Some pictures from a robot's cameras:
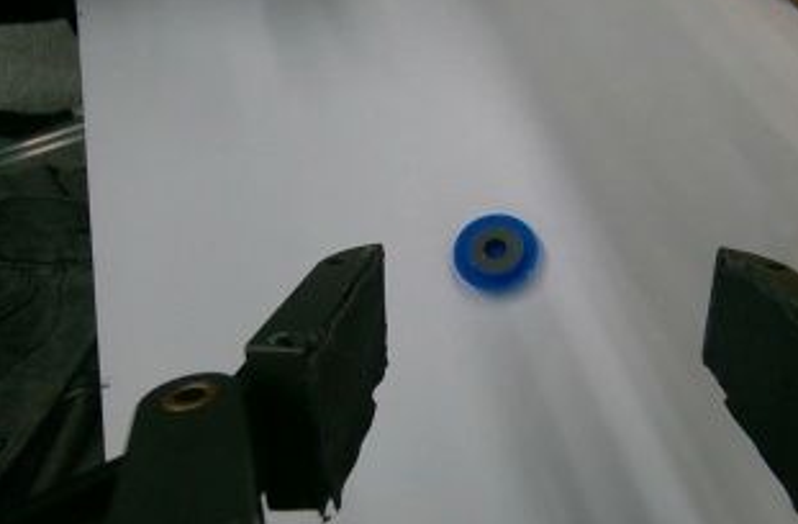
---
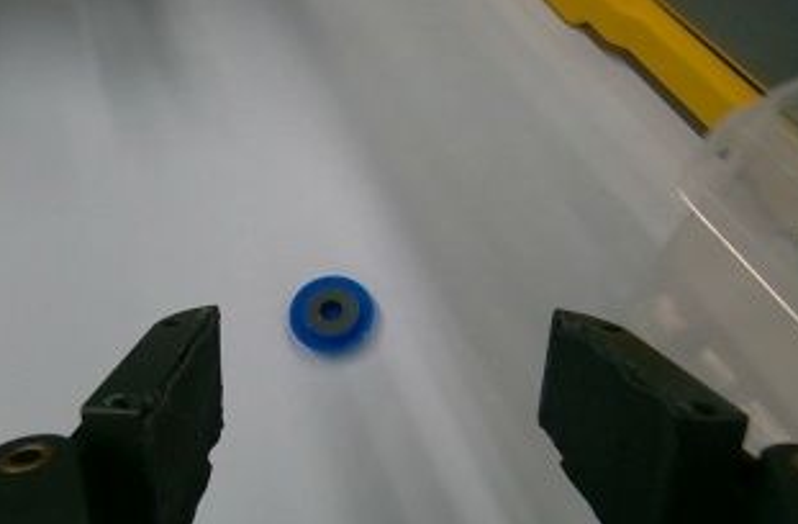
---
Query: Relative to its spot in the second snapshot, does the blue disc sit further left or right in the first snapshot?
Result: Right.
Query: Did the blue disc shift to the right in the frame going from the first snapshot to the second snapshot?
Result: No.
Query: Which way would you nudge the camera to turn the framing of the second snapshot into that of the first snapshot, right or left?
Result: Left.
